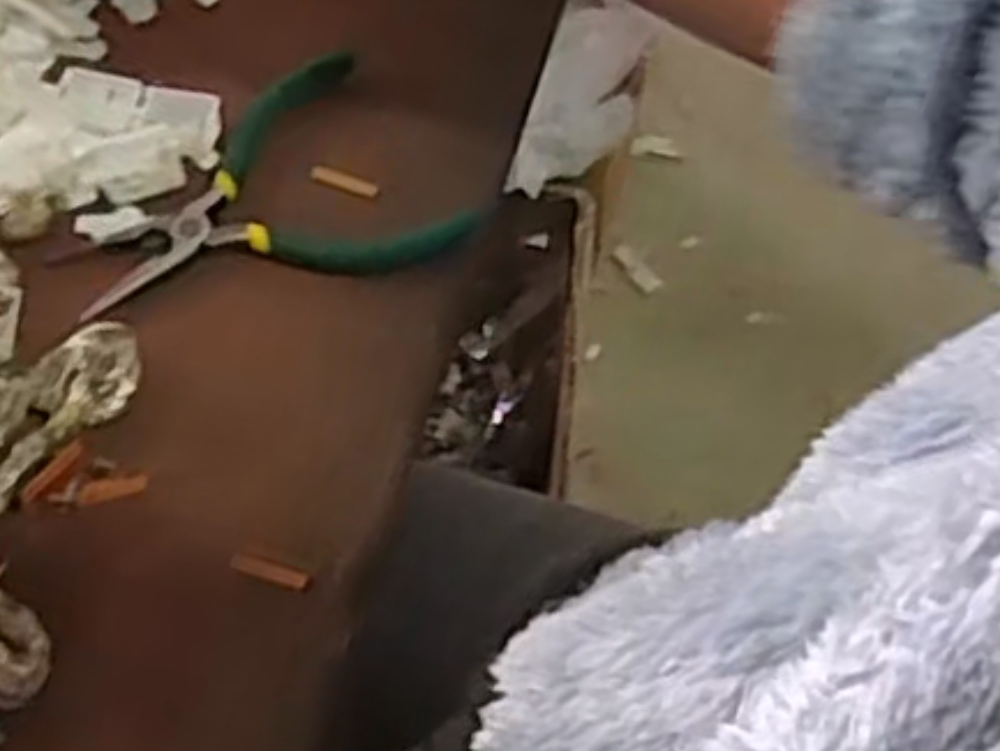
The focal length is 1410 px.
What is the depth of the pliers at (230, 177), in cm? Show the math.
Edge pixels: (118, 280), (484, 219)
Physical span parallel to the image plane ≈ 11.7 cm
Apparent span = √((484 − 118)² + (280 − 219)²) = 371 px
Depth = focal length × physical span / apparent span = 1410 × 11.7 / 371 = 44.5 cm
